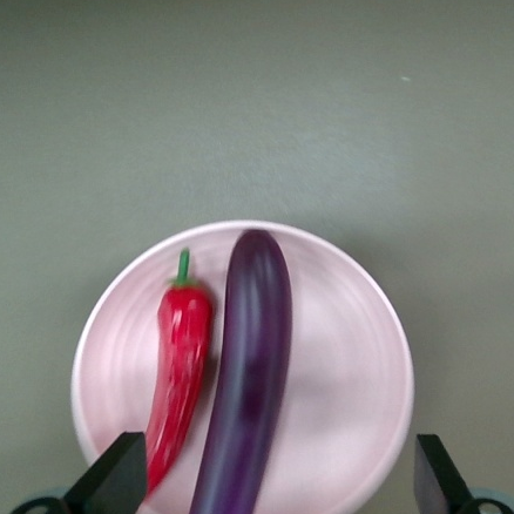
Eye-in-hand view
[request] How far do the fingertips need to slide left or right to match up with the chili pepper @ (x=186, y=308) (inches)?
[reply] left 2.4 inches
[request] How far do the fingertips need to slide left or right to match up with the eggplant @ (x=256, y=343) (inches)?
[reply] left 0.8 inches
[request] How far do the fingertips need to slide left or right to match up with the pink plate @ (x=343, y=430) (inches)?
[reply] right 1.2 inches
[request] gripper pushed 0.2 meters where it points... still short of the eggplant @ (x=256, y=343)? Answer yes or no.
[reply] no
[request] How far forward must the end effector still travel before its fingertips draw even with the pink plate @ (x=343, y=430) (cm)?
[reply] approx. 12.4 centimeters
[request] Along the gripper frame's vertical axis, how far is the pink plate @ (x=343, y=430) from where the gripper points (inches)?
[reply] down 2.0 inches
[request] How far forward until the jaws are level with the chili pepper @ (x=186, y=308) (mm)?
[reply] approx. 98 millimeters
